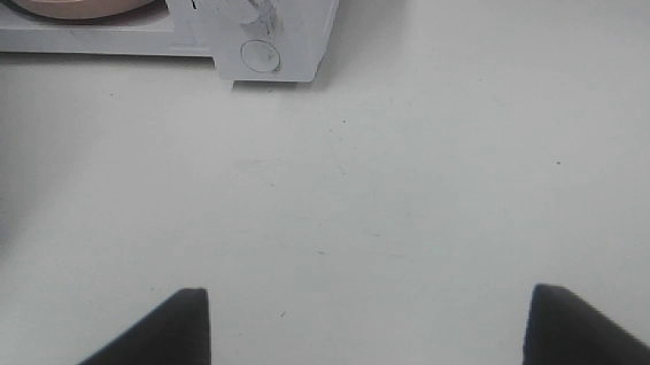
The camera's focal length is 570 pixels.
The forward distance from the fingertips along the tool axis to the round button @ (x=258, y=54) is 426 millimetres.
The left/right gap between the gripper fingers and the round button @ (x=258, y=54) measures 89 millimetres left.
